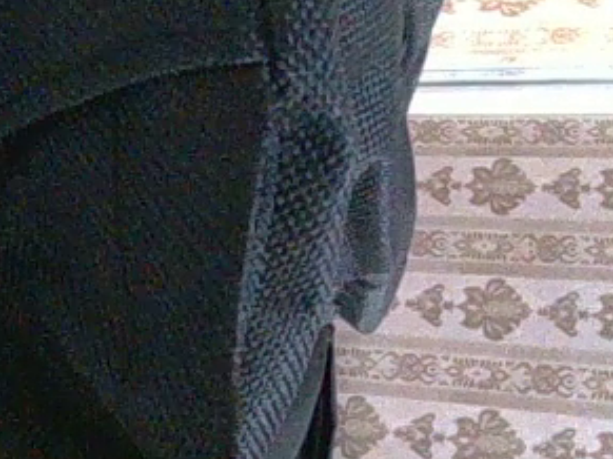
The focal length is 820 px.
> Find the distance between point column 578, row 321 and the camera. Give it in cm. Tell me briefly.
Relative to the camera, point column 578, row 321 sits at a depth of 87.6 centimetres.
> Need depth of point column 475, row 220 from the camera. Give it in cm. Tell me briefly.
In camera coordinates, point column 475, row 220 has a depth of 93.9 centimetres.
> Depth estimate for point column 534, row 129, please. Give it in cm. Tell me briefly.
In this image, the depth of point column 534, row 129 is roughly 96.4 centimetres.
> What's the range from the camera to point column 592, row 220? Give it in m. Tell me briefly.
Point column 592, row 220 sits 0.913 metres from the camera.
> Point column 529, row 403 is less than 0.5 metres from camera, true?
no
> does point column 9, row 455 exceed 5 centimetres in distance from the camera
yes
